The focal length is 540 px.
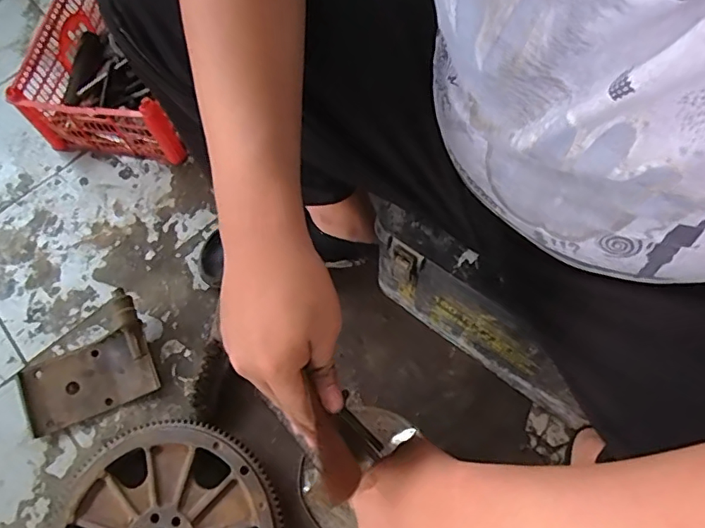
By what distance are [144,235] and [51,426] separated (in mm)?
327

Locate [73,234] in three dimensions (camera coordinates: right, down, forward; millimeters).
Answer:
(-481, -50, 898)

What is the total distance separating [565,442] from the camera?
2.433 ft

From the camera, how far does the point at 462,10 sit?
287 mm

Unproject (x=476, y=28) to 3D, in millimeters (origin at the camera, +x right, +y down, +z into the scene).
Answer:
(66, -125, 289)

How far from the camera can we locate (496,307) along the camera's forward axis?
604mm

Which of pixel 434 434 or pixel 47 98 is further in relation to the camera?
pixel 47 98

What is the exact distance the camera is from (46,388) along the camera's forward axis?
767mm

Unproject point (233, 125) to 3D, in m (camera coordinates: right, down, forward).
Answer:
(-0.080, -0.092, 0.352)

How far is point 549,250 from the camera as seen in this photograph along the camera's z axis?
425mm

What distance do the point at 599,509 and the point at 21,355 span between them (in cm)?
83.1

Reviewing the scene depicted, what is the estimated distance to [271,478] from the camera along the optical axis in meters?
0.73

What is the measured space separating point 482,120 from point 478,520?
266 mm

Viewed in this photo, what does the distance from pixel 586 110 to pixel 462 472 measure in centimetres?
23.6

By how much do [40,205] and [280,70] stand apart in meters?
0.74

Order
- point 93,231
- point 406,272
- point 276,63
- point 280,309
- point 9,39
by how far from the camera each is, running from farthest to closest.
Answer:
point 9,39 > point 93,231 > point 406,272 > point 276,63 > point 280,309

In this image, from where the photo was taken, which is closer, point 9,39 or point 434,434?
point 434,434

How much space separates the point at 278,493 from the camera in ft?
2.37

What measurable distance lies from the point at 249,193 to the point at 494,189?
0.19 metres

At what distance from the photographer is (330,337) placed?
0.36 m

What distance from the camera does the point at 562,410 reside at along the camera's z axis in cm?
71.4

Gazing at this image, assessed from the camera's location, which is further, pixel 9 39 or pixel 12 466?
pixel 9 39

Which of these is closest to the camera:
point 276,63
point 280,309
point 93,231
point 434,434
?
point 280,309
